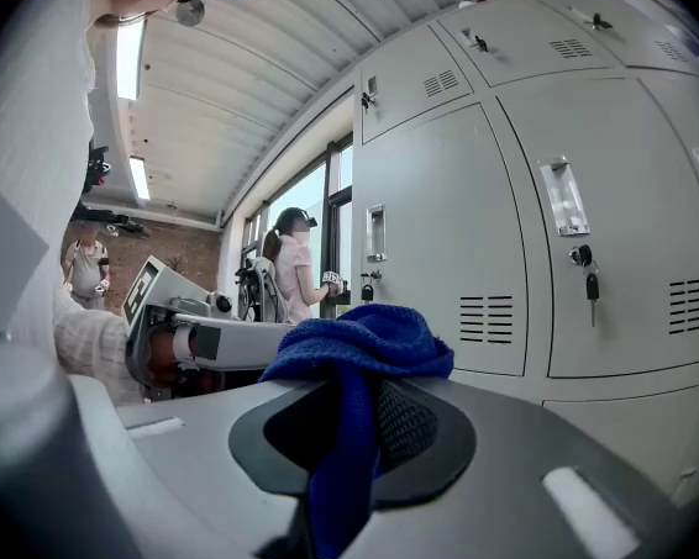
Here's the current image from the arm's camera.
relative depth the spot at pixel <405, 119> wrt the spot at pixel <510, 158> (millimetres) ... 127
the locker door near <443, 237> z distance from camera (millimetres) ... 268
more distant of the spot at pixel <250, 228> / the cloth near <357, 339> ... spot at pixel <250, 228>
the spot at pixel <193, 238> or the spot at pixel <495, 378> in front ... spot at pixel <495, 378>
the spot at pixel <272, 169> camera distance (millimetres) ... 1977
distance camera to the spot at pixel <456, 226> (millimetres) ... 254
